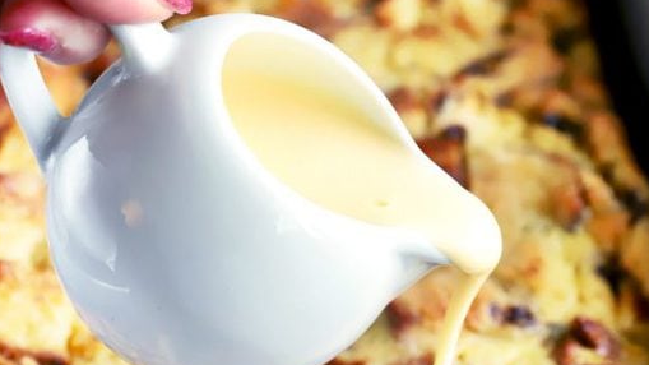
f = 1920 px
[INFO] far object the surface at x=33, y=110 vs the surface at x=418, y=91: the surface at x=418, y=91
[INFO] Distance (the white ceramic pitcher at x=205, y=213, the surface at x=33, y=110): 4.7 cm
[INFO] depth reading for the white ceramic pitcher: 40.4 cm
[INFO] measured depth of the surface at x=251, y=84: 44.4 cm
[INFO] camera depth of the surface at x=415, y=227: 42.2 cm
